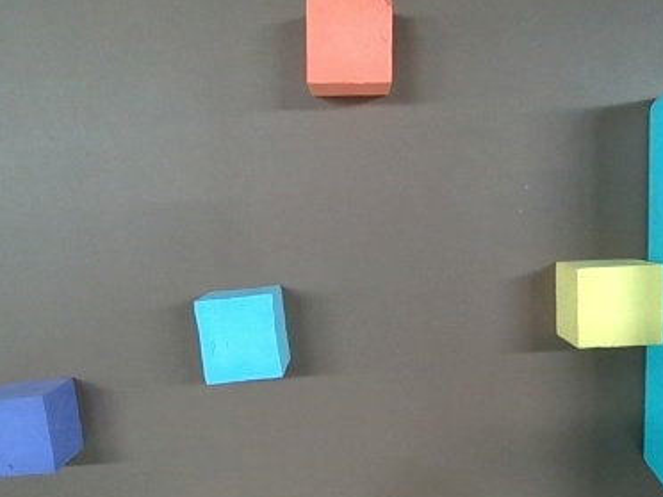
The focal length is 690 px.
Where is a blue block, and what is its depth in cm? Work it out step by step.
Pixel: (25, 433)
Edges: (17, 384), (31, 474)
Span in the image = √((31 − 17)² + (474 − 384)²) = 91 px
True span ≈ 7.0 cm
Depth = focal length × true span / span in the image = 690 × 7.0 / 91 = 53.1 cm
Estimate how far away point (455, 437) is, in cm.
57.4
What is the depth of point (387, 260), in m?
0.55
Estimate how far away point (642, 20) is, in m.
0.53
